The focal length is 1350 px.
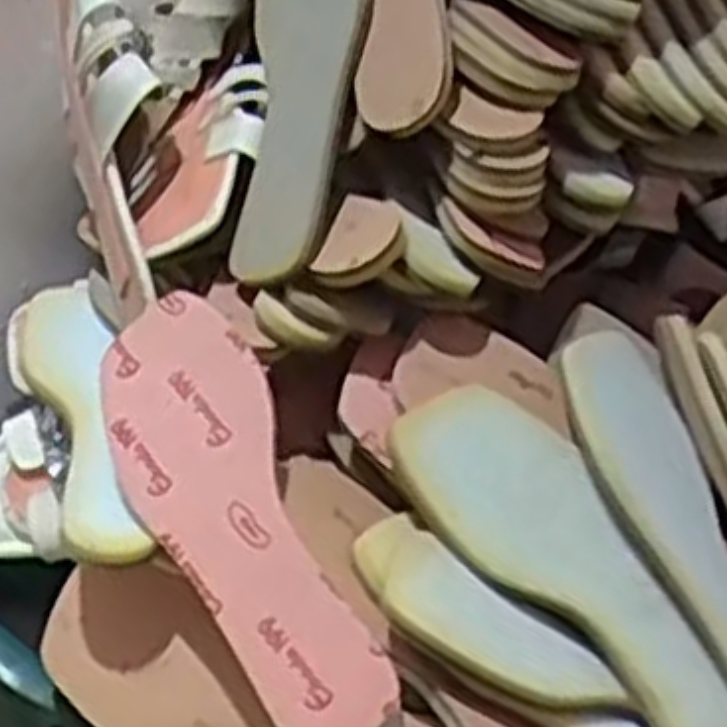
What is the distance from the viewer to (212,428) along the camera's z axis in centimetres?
63.9

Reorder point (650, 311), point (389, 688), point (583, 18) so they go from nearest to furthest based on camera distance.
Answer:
1. point (389, 688)
2. point (583, 18)
3. point (650, 311)

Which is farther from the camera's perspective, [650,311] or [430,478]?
[650,311]

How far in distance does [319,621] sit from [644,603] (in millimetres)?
156

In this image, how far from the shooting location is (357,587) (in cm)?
61.9

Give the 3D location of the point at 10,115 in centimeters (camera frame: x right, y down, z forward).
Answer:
(-21.0, -14.7, 80.1)

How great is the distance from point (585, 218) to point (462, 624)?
23.3cm

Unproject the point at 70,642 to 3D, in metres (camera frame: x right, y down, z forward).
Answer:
(-0.147, 0.140, 0.669)

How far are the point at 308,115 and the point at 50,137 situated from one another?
0.22m

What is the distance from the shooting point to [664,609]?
0.64 m

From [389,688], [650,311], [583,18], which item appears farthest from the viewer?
[650,311]

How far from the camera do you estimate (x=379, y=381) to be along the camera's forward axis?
0.69 metres

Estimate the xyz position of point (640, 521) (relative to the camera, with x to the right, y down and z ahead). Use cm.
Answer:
(13.4, 7.7, 65.5)

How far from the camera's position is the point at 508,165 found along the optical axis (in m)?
0.67

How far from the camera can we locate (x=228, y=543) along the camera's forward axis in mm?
618

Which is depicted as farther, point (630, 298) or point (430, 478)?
point (630, 298)

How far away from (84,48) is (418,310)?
0.23 m

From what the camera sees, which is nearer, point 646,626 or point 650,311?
point 646,626

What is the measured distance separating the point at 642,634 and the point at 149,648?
236 mm

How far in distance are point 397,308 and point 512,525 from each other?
0.401 ft

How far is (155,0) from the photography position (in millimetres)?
822

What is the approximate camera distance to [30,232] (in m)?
0.85

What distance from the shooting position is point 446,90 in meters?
0.68
